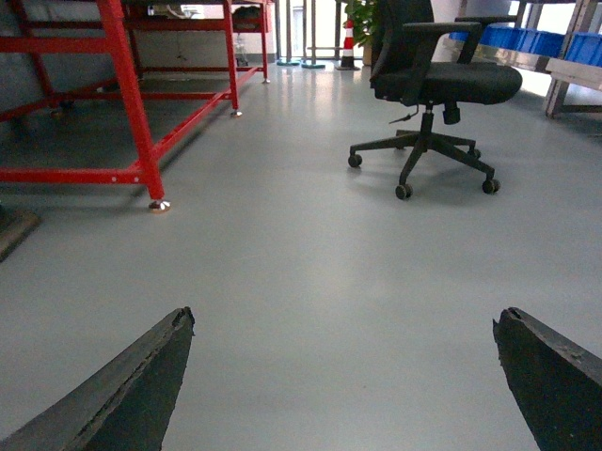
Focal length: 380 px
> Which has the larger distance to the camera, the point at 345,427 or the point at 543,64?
the point at 543,64
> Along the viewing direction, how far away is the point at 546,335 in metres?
0.084m
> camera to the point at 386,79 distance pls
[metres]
1.441m
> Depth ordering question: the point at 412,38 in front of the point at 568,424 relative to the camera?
no
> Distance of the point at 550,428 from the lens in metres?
0.081m
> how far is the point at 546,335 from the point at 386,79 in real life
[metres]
1.510m
